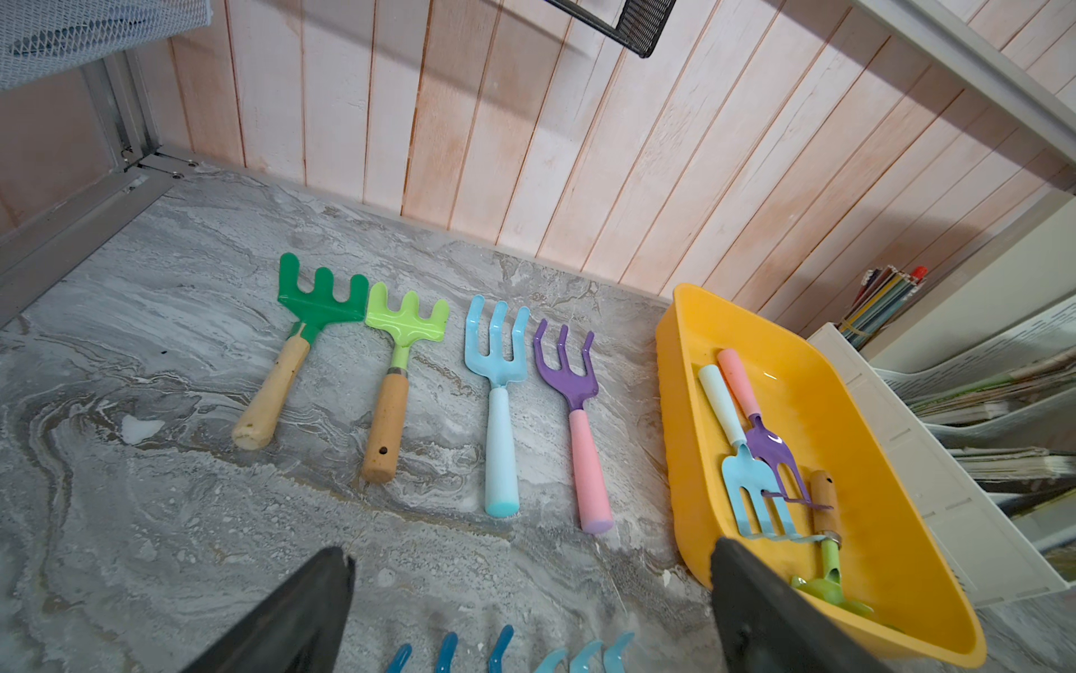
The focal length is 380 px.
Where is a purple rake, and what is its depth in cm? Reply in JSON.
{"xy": [567, 374], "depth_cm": 40.1}
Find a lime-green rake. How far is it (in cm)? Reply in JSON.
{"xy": [407, 318], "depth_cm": 35.3}
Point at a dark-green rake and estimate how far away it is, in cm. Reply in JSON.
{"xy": [318, 298], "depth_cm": 33.5}
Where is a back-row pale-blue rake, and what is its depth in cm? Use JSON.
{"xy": [497, 349], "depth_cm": 38.6}
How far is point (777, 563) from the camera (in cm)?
34.0
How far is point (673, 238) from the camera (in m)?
0.570
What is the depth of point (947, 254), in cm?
62.0
